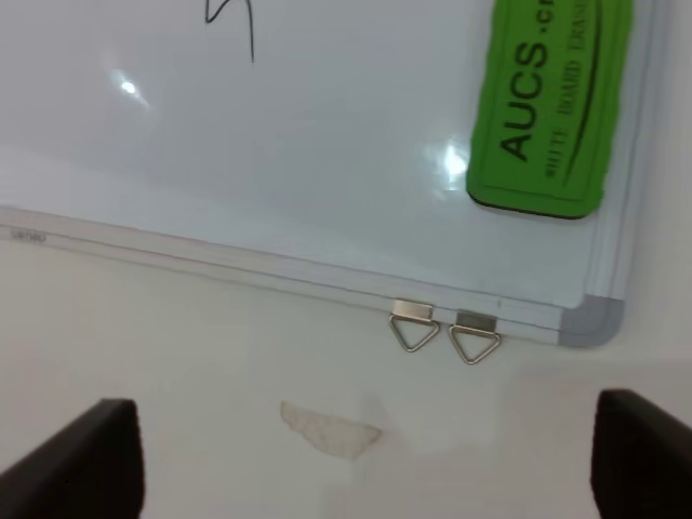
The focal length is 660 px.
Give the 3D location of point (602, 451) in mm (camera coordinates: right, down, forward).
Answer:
(45, 33, 117)

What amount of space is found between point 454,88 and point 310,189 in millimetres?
87

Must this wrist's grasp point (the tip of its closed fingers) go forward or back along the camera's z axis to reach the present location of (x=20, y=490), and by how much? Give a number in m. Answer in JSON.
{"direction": "back", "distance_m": 0.037}

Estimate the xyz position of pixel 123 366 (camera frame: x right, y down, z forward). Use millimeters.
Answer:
(-122, 57, 359)

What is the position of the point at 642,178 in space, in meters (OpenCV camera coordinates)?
(0.134, -0.038, 0.303)

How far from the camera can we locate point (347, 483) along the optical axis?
13.26 inches

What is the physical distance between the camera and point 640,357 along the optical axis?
309mm

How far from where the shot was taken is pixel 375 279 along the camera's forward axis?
32.7 cm

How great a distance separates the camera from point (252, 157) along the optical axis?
341 mm

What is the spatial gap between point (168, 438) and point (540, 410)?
193 millimetres

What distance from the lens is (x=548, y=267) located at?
312 millimetres

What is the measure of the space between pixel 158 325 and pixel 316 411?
9.6cm

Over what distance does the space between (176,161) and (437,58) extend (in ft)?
0.473

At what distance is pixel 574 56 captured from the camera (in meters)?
0.293

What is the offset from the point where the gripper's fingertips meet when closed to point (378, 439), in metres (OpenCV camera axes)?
(0.013, 0.060, 0.213)

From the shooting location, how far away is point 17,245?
368 millimetres

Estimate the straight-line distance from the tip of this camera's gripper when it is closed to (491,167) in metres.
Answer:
0.201

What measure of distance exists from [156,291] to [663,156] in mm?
260

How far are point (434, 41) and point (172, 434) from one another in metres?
0.244

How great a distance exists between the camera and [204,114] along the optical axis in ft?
1.136

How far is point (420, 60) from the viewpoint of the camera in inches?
12.83

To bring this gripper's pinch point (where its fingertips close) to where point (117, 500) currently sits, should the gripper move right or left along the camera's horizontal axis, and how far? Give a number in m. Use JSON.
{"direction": "left", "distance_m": 0.040}
